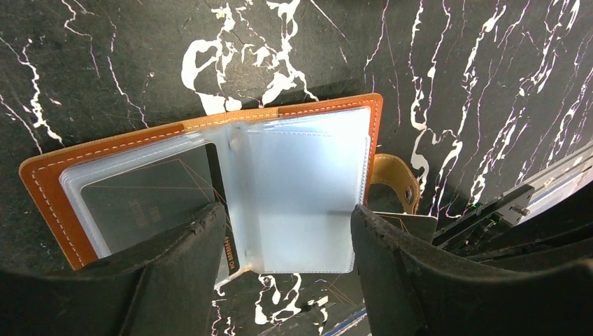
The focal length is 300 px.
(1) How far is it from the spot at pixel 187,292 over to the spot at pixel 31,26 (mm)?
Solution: 95mm
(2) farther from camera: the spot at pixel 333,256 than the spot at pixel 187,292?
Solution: yes
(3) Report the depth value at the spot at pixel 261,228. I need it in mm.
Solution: 159mm
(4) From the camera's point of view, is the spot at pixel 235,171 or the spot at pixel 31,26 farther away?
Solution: the spot at pixel 235,171
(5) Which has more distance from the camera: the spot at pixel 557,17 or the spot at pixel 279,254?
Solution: the spot at pixel 557,17
